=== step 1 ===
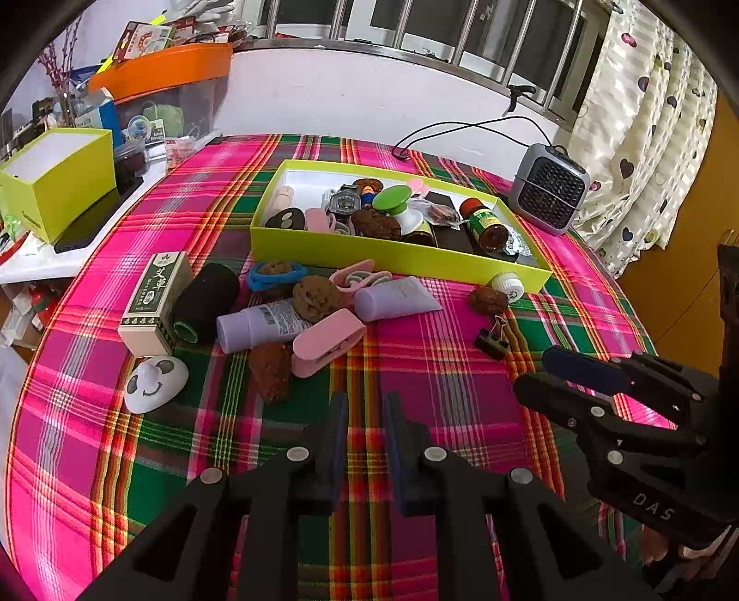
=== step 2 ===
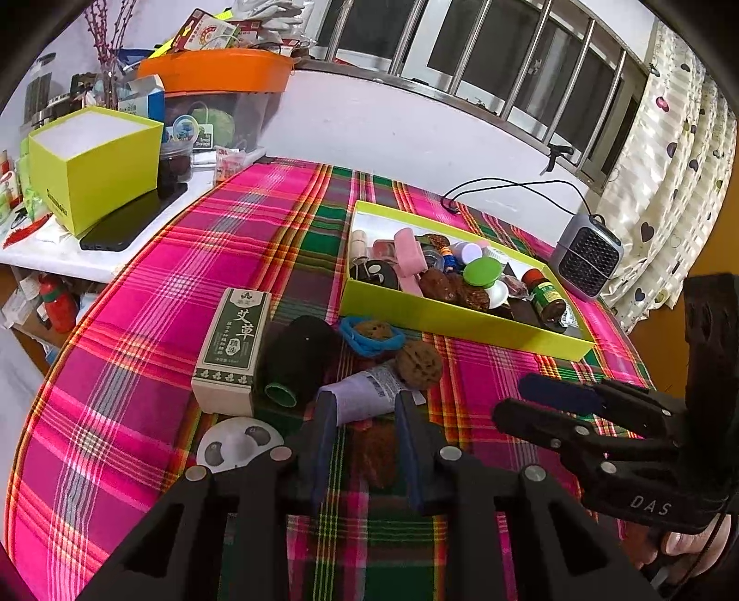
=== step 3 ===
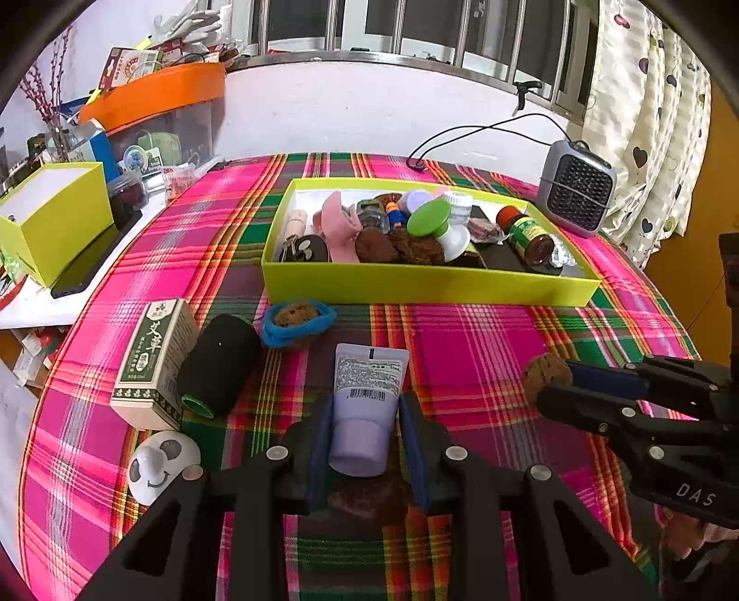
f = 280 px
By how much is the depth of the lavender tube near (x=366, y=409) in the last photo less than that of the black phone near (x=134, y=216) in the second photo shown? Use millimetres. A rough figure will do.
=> 119 millimeters
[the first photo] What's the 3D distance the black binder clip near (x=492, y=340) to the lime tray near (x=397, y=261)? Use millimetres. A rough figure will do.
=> 97 millimeters
